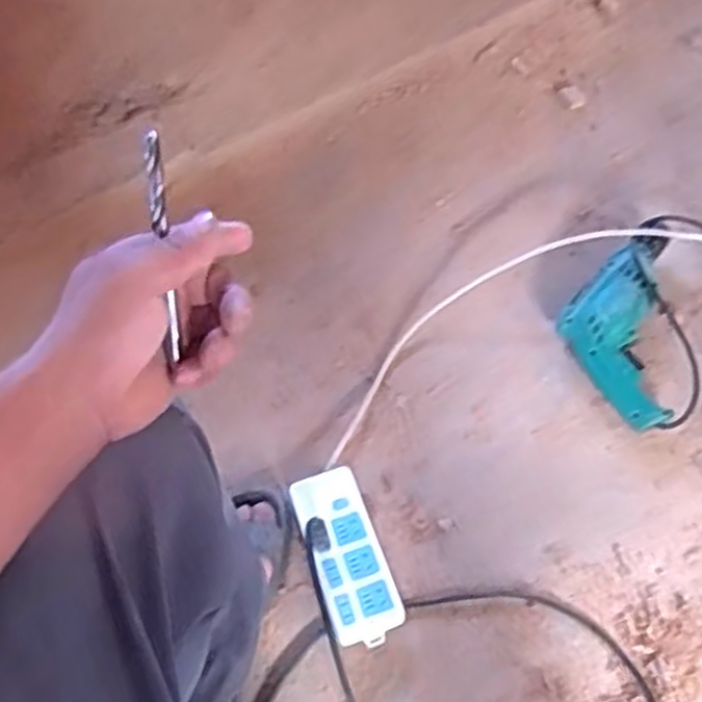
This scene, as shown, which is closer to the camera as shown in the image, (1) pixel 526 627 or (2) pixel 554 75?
(1) pixel 526 627

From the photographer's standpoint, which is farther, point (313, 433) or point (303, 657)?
point (313, 433)

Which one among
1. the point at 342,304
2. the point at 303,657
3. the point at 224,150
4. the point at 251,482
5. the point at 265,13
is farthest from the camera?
the point at 265,13

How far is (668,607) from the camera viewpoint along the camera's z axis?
35.38 inches

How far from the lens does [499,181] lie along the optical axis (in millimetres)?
1202

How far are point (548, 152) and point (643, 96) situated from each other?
0.195 metres

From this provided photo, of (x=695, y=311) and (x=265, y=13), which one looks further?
(x=265, y=13)

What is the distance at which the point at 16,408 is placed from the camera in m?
0.395

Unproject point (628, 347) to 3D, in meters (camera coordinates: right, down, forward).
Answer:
(0.351, -0.004, 1.031)

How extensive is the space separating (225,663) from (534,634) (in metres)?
0.343

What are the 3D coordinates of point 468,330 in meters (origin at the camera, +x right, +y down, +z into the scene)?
(0.153, -0.027, 1.063)

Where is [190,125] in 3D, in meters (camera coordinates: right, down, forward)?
(-0.247, -0.349, 1.277)

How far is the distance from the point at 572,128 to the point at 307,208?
429 millimetres

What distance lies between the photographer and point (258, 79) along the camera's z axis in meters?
1.303

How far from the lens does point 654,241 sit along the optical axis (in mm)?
1074

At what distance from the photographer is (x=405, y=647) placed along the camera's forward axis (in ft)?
2.903

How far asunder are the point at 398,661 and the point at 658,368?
0.482 m

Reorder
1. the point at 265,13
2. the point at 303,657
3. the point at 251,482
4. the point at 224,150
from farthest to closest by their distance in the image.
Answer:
the point at 265,13
the point at 224,150
the point at 251,482
the point at 303,657

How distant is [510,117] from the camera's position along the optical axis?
50.05 inches

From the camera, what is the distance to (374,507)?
0.967 meters

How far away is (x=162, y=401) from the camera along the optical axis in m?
0.461

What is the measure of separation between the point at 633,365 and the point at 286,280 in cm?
47.8

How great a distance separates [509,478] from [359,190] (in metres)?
0.490
